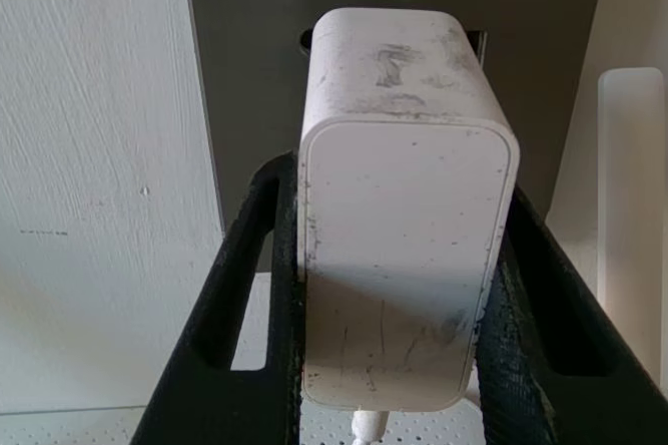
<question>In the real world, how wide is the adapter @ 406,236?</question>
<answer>1.2 inches</answer>
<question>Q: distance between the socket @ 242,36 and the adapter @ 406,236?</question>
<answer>2.8 inches</answer>
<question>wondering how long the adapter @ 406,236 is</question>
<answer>2.9 inches</answer>
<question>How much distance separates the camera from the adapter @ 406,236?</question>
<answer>3.8 inches</answer>
